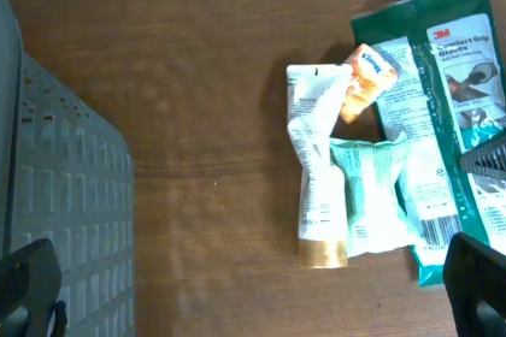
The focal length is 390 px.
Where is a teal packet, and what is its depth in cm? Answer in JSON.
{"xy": [369, 161], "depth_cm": 38.3}
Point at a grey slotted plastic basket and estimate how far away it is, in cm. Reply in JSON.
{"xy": [0, 169], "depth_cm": 16.5}
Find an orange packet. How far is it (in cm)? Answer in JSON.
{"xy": [375, 74], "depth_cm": 42.0}
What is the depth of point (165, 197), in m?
0.44
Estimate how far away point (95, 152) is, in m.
0.33
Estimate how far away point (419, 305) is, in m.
0.40
